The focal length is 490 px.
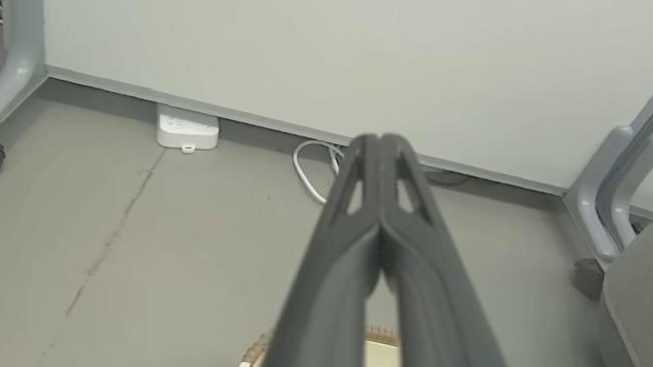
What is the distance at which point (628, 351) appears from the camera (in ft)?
1.949

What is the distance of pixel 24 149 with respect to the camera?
0.744m

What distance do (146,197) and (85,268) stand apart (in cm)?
13.3

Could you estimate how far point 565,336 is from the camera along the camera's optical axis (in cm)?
74.0

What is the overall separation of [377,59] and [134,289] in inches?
17.47

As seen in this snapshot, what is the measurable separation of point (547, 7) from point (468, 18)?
0.116m

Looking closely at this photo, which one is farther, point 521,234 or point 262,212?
point 521,234

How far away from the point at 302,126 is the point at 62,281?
386 millimetres

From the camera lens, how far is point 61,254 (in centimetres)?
64.6

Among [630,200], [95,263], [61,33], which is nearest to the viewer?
[95,263]

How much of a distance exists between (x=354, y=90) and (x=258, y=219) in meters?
0.244

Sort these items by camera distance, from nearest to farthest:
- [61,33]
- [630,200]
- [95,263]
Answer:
[95,263] → [61,33] → [630,200]

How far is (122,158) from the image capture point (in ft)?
2.555

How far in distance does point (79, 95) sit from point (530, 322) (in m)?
0.809

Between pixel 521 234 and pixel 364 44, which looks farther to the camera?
pixel 521 234

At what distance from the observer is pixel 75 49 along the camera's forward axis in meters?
0.745

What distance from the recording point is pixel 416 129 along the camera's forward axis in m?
0.807

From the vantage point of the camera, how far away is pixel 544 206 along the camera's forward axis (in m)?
0.962

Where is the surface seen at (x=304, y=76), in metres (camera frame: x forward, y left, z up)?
(0.754, 0.033, 0.166)

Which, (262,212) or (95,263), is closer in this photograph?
(95,263)

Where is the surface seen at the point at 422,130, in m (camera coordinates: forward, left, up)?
(0.810, -0.163, 0.088)

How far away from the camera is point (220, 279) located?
0.674 m

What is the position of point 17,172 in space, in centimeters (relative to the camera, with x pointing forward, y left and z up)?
(71.4, 41.3, 1.7)
